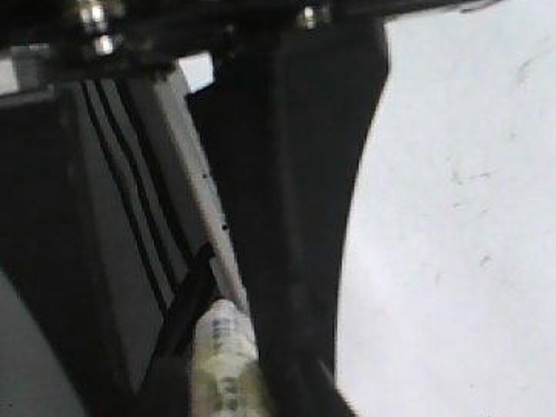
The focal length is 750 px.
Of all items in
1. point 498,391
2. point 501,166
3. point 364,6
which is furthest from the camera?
point 501,166

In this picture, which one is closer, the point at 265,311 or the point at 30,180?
the point at 30,180

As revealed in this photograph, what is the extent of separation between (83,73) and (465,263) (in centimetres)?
24.6

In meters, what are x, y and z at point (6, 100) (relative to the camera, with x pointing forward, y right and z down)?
(0.099, -0.036, -0.014)

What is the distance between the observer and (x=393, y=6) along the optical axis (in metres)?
0.13

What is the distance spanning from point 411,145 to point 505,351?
0.332 ft

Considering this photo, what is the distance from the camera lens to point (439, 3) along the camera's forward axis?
14.0cm

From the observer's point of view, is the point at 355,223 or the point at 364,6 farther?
the point at 355,223

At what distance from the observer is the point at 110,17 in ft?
0.34

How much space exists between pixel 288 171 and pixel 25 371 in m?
1.16

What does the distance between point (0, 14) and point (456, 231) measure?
25.1cm

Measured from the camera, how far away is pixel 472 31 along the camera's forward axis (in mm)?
357

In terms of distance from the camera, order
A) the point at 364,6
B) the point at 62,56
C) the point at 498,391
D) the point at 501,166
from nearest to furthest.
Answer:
the point at 62,56
the point at 364,6
the point at 498,391
the point at 501,166

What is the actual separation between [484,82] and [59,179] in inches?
10.81

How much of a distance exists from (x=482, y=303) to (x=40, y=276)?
23.8cm

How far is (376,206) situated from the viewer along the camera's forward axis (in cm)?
34.7

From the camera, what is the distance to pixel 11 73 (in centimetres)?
9.9

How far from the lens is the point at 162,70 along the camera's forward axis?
0.13 m

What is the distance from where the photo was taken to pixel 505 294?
31.0 cm

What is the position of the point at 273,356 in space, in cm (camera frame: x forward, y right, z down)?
(13.7, -0.1, 2.7)

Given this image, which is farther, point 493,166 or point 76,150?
point 493,166

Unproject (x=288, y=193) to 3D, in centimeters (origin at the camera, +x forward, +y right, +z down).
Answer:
(12.2, 0.2, -0.2)

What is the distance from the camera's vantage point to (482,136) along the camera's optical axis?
33.6 cm
